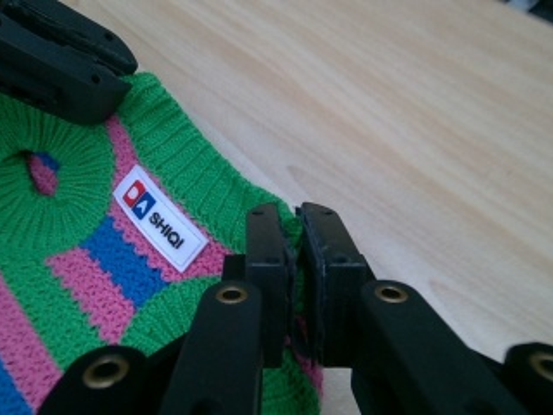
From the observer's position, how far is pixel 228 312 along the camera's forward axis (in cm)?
6.2

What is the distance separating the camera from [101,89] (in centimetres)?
9.4

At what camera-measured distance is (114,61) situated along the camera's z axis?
0.107 metres

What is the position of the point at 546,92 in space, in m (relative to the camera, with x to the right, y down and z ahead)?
(0.140, -0.060, 0.201)

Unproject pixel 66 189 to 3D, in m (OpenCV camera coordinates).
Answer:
(-0.073, -0.006, 0.126)

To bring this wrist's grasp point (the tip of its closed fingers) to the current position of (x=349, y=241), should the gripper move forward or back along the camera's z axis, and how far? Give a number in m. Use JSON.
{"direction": "back", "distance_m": 0.031}

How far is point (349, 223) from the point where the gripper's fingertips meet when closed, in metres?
0.056

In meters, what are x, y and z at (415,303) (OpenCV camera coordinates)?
(0.024, 0.016, 0.065)

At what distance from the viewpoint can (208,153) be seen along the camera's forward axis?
0.119 metres

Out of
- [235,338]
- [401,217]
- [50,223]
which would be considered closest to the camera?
[235,338]

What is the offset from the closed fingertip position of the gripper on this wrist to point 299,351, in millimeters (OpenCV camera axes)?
(2, 28, -23)

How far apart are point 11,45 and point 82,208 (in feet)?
0.166

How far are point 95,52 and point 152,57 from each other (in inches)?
4.43

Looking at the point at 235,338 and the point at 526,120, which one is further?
the point at 526,120

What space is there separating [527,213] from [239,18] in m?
0.183

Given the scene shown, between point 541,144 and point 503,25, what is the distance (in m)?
0.087

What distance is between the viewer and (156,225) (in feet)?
0.360

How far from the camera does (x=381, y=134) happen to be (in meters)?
0.185

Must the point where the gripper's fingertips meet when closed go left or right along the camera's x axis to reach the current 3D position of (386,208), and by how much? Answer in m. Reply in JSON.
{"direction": "right", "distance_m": 0.044}

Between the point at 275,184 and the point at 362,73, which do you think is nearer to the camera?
the point at 275,184

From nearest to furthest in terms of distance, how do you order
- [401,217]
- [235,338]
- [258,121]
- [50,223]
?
1. [235,338]
2. [50,223]
3. [401,217]
4. [258,121]

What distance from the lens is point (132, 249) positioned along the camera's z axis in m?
0.110

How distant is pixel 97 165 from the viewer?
0.404 feet

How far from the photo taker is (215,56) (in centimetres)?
20.6

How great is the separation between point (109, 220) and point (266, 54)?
0.137 metres

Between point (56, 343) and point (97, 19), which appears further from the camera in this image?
point (97, 19)

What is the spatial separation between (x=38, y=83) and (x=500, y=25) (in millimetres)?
244
